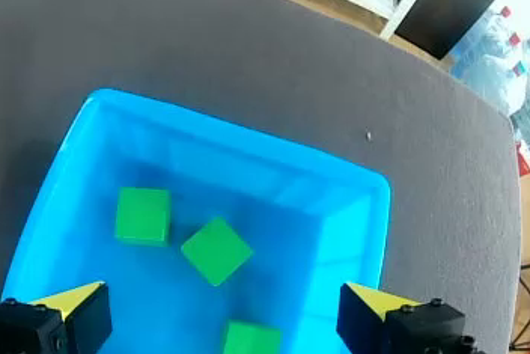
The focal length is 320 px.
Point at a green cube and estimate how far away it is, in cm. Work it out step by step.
Pixel: (217, 250)
Endpoints: (196, 269), (235, 233)
Apparent size = √((235 - 196)² + (269 - 233)²) = 53 px
Physical size ≈ 2.9 cm
Distance from the camera = focal length × physical size / apparent size = 320 × 2.9 / 53 = 17.5 cm
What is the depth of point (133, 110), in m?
0.153
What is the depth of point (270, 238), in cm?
20.5
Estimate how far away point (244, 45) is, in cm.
26.4
